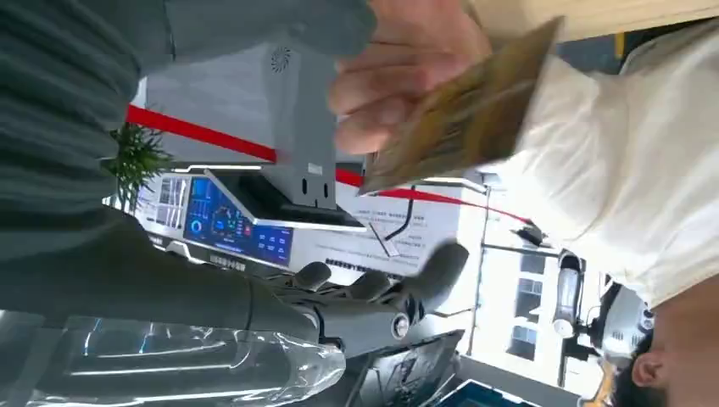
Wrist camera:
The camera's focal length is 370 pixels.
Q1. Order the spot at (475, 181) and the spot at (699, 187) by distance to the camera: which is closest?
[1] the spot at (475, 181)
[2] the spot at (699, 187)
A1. 2

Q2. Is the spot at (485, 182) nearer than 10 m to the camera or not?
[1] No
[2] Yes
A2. 2

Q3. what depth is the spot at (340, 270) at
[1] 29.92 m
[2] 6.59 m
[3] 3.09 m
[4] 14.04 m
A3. 2

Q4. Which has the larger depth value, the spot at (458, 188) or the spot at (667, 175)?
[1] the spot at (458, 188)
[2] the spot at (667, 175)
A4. 1

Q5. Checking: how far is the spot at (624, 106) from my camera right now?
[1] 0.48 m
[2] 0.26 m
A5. 1

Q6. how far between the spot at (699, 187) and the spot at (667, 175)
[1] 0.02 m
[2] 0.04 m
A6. 2

